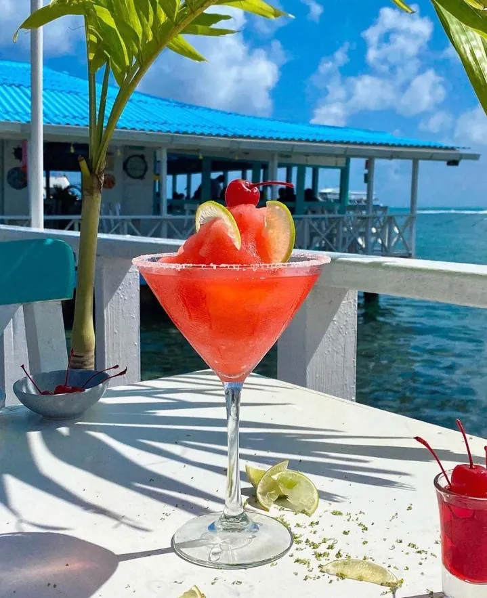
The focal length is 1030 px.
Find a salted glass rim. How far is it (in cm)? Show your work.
Pixel: (239, 267)
Edge pixels: (133, 263), (330, 261)
Size in pixels = √((330 − 133)² + (263 − 261)²) = 197 px
Physical size ≈ 11.7 cm
Distance = focal length × physical size / size in pixels = 1030 × 11.7 / 197 = 61.2 cm
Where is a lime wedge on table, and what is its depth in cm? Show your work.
Pixel: (360, 571)
Edge pixels: (322, 565), (397, 578)
Size in pixels = √((397 − 322)² + (578 − 565)²) = 76 px
Physical size ≈ 4.3 cm
Distance = focal length × physical size / size in pixels = 1030 × 4.3 / 76 = 58.3 cm
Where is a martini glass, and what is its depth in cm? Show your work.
Pixel: (231, 352)
Edge pixels: (231, 265), (231, 566)
Size in pixels = 566 − 265 = 301 px
Physical size ≈ 17.9 cm
Distance = focal length × physical size / size in pixels = 1030 × 17.9 / 301 = 61.3 cm
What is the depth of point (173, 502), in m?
0.668
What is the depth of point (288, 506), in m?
0.662
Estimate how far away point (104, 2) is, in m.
0.836
